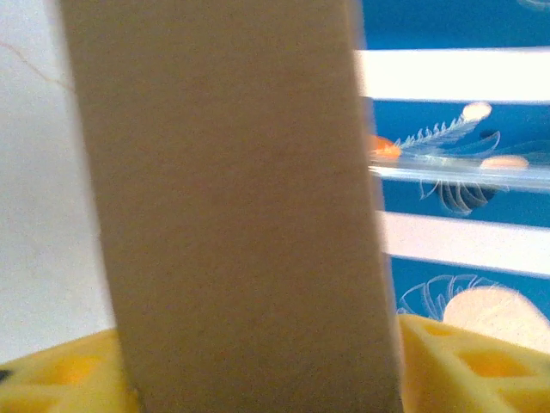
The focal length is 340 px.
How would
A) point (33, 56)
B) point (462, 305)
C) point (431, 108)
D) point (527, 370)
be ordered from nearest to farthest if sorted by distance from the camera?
1. point (527, 370)
2. point (33, 56)
3. point (431, 108)
4. point (462, 305)

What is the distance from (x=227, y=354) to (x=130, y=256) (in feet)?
0.09

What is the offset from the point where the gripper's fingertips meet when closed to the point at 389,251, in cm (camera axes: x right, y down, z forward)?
(28.7, 8.0, 76.0)

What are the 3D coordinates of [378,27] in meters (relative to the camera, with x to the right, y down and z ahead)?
(0.158, -0.273, 0.513)

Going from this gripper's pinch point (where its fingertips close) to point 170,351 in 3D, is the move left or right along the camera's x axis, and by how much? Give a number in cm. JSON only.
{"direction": "left", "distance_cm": 2.3}

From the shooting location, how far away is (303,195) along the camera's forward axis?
6.7 cm

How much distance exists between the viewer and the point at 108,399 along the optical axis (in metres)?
0.06

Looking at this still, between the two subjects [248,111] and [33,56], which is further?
[33,56]

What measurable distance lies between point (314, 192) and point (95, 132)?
0.04 meters

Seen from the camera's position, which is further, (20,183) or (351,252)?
(20,183)

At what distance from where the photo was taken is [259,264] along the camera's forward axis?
68 millimetres

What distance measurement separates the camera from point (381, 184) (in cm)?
91.4

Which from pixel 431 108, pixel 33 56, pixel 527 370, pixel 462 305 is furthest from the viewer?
pixel 462 305

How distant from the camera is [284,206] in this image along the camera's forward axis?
0.220 ft

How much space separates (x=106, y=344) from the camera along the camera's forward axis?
7.4 centimetres

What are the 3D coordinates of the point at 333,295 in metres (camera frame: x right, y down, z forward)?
(0.012, 0.019, 0.070)

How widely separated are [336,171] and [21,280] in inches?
10.95

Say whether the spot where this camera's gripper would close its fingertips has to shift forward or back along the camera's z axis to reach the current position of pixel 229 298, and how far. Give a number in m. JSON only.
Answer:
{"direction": "back", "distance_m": 0.025}

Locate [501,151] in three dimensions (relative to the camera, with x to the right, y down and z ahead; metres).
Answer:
(0.519, -0.126, 0.769)

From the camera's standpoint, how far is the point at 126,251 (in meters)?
0.07

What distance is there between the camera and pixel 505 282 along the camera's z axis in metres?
0.77

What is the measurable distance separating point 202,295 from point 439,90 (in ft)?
2.22

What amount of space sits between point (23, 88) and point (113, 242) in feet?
0.80

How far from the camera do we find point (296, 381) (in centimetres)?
7.2

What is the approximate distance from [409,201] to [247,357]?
2.915 feet

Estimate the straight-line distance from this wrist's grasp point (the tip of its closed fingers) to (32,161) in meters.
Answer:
0.25

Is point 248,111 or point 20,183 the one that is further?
point 20,183
